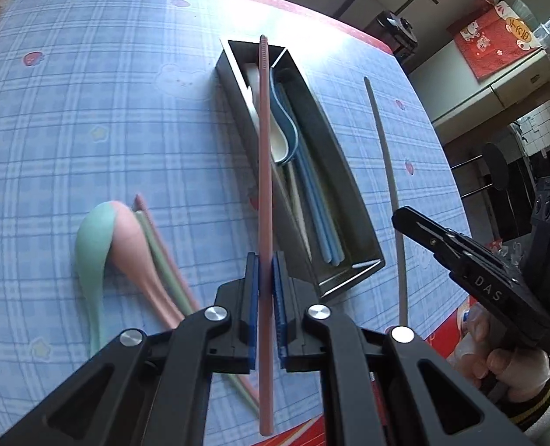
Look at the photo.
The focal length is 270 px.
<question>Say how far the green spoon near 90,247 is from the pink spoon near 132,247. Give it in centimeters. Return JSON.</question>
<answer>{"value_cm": 3.1}</answer>
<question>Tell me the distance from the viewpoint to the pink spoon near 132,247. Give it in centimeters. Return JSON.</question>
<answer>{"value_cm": 17.3}</answer>
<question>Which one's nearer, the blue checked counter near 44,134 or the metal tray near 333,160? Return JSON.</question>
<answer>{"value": "blue checked counter"}</answer>
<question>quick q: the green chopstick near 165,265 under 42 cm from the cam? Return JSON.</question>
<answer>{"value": true}</answer>
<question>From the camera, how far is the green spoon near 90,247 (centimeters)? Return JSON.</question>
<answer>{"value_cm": 15.2}</answer>
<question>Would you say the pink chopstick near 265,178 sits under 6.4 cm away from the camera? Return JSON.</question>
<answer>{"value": false}</answer>
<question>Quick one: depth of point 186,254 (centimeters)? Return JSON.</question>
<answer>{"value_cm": 21.0}</answer>
